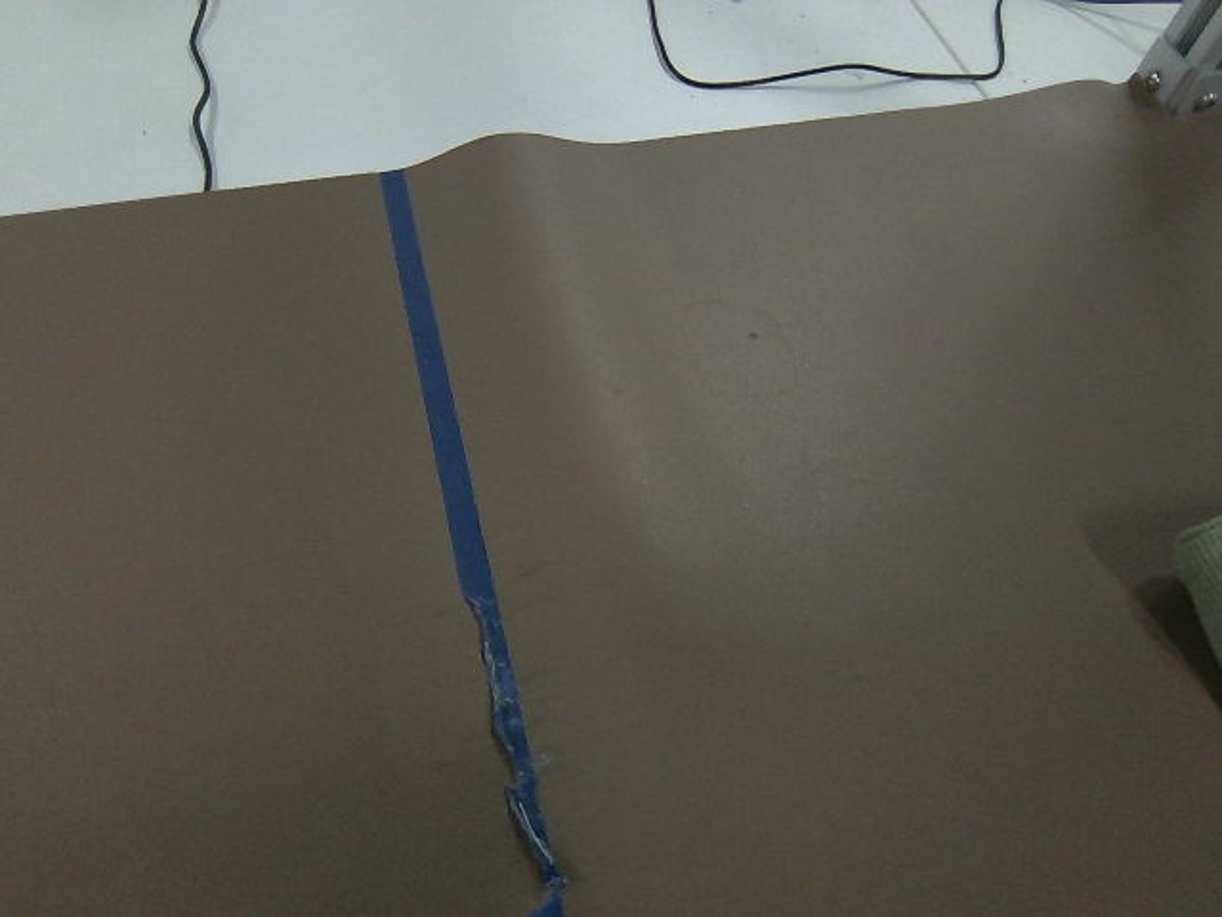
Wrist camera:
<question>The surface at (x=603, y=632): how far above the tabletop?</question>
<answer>Measured up from the tabletop, the surface at (x=603, y=632) is at 0.0 centimetres.</answer>
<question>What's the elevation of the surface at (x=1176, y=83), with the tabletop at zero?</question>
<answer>The surface at (x=1176, y=83) is 1.7 centimetres above the tabletop.</answer>
